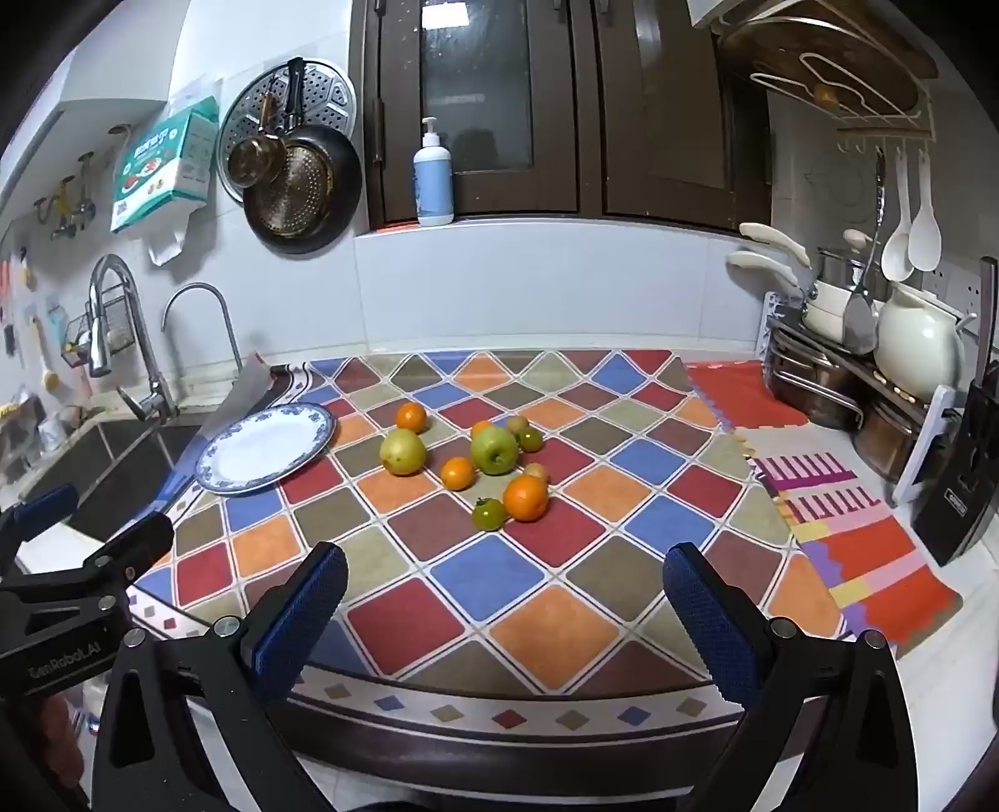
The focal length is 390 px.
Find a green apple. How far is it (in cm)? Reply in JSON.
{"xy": [494, 446], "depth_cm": 38.1}
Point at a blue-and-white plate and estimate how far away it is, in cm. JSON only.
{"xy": [275, 441], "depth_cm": 46.8}
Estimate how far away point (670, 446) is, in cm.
43.6
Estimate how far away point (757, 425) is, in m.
0.473
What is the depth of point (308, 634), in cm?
7.5
